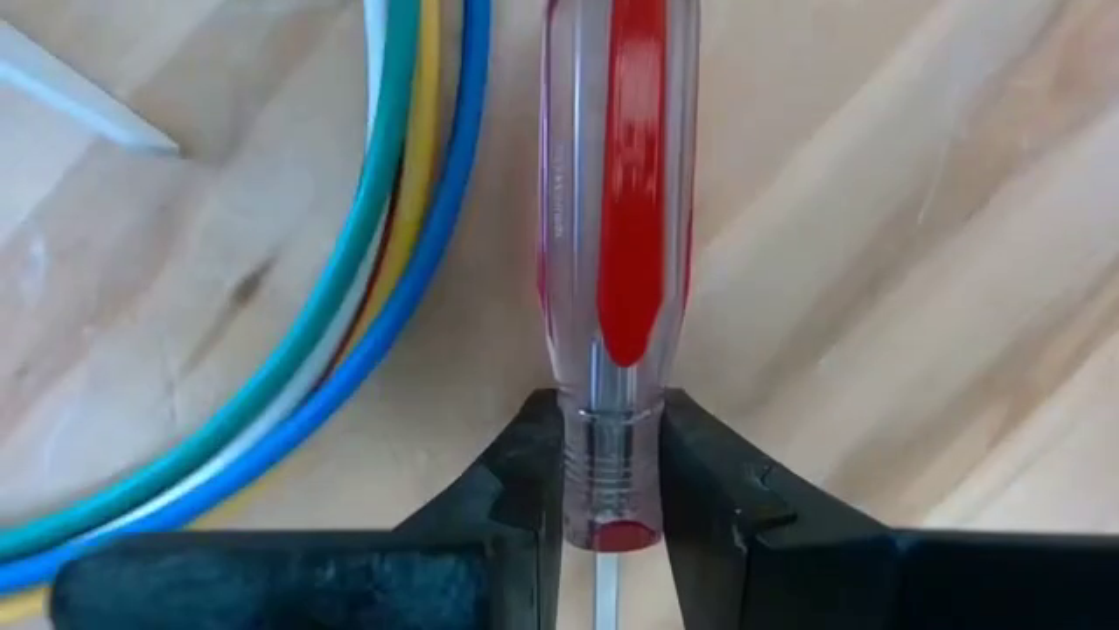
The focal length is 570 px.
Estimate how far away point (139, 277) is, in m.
0.094
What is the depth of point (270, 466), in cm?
9.8
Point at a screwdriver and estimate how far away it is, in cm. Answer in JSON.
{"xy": [619, 72], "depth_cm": 7.4}
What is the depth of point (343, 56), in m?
0.091
